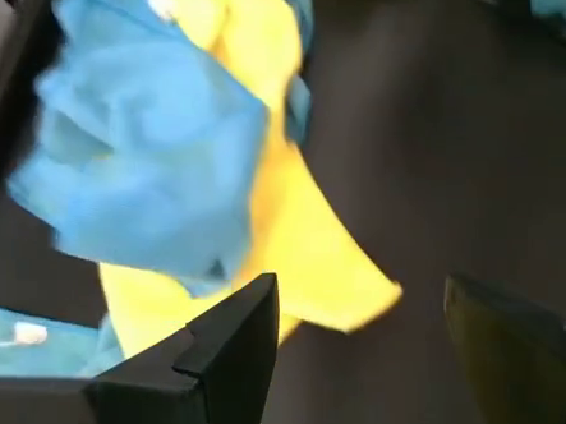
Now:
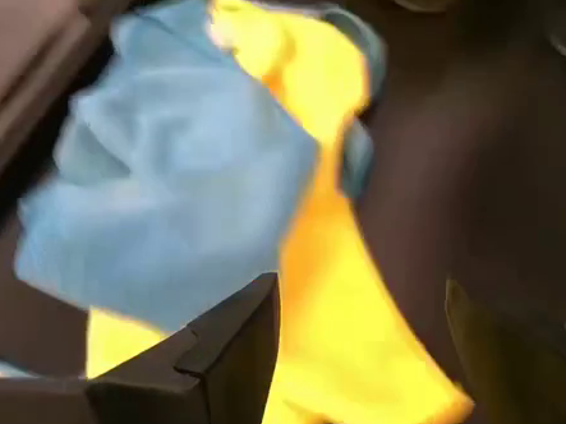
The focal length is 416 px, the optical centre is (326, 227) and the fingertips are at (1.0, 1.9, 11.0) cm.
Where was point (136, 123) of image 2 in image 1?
[104, 104]
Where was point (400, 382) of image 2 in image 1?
[350, 283]
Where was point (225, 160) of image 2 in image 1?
[192, 131]
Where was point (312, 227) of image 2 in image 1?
[270, 175]
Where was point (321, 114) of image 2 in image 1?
[264, 77]
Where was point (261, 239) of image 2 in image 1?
[233, 196]
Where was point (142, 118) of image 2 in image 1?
[108, 99]
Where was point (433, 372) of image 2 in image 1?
[375, 273]
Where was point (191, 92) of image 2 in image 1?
[145, 67]
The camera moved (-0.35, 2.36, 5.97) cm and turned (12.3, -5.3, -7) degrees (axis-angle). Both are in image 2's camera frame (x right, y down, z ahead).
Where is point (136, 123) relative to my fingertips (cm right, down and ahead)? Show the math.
In image 1: (104, 104)
Lens distortion: small
Corrected for the turn = (104, 104) rotated by (-12.3, 5.3, 7) degrees = (169, 178)
Disparity in y = 178 - 123 = 55 px
Pixels from centre = 178 - 227 = -49 px
Depth = (focal length * move down - pixels from centre * move ahead) / disparity = (416 * 2.36 - (-49) * 5.97) / 55 = (981.76 - (-292.53)) / 55 = 1274.29 / 55 = 23.2 cm
Right of the camera: about -10.8 cm
Down from the camera: about -5.9 cm
Offset = (right, down, depth) - fingertips = (-10.8, -5.9, 23.2) - (1.0, 1.9, 11.0) = (-11.8, -7.8, 12.2) cm
If I closed now, would that point be between the fingertips? no
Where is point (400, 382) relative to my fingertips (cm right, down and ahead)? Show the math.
In image 1: (350, 283)
Lens distortion: small
Corrected for the turn = (350, 283) rotated by (-12.3, 5.3, 7) degrees = (378, 384)
Disparity in x = 378 - 400 = -22 px
Pixels from centre = 378 - 326 = 52 px
Depth = (focal length * move right - pixels from centre * move ahead) / disparity = (416 * (-0.35) - 52 * 5.97) / (-22) = (-145.6 - 310.44) / (-22) = -456.04 / (-22) = 20.7 cm
Right of the camera = (x - centre x) * depth / focal length = (400 - 326) * 20.7 / 416 = 3.7 cm
Down from the camera = (y - centre y) * depth / focal length = (382 - 227) * 20.7 / 416 = 7.7 cm
Offset = (right, down, depth) - fingertips = (3.7, 7.7, 20.7) - (1.0, 1.9, 11.0) = (2.7, 5.8, 9.7) cm
If I closed now, would that point be between the fingertips? no
